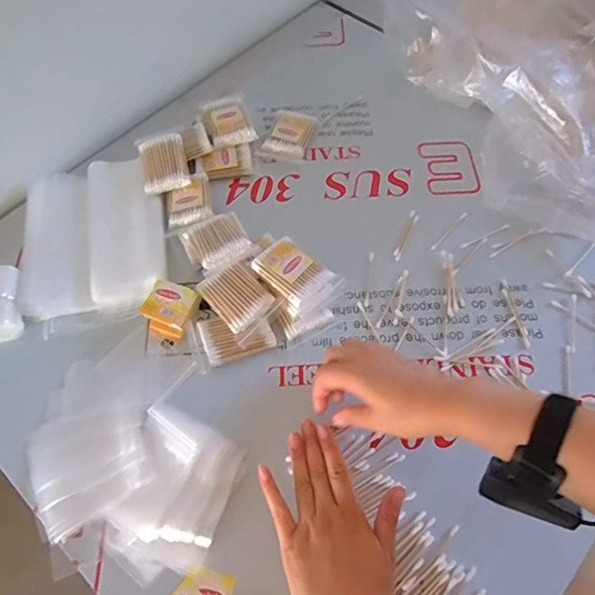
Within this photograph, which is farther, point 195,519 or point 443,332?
point 443,332

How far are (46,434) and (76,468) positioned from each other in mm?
53

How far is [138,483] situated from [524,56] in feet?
1.81

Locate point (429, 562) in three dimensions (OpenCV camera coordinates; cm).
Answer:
(11.6, 23.2, 43.3)

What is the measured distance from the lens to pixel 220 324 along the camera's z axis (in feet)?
1.71

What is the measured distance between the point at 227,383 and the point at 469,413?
24.1 cm

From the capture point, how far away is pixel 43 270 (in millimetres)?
556

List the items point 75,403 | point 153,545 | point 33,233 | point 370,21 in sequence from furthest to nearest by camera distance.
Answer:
point 370,21, point 33,233, point 75,403, point 153,545

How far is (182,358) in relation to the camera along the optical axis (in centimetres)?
51.5

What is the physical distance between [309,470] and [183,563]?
0.13m

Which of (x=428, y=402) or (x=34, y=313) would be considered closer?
(x=428, y=402)

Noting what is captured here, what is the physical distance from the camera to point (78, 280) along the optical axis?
55.8 cm

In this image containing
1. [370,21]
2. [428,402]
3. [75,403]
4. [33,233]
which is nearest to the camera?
[428,402]

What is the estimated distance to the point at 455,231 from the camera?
0.60 meters

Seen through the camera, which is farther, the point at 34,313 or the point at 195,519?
the point at 34,313

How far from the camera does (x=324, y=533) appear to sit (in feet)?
1.34

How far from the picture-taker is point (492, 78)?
1.581 feet

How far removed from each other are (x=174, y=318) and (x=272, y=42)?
49.1cm

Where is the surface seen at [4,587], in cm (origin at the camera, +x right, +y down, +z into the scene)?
(-50.9, 50.4, 85.9)

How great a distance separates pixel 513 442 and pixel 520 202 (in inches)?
13.63

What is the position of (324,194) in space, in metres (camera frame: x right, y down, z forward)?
(0.035, -0.131, 0.629)

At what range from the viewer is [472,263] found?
0.58 m

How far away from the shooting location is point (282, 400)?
0.51 meters
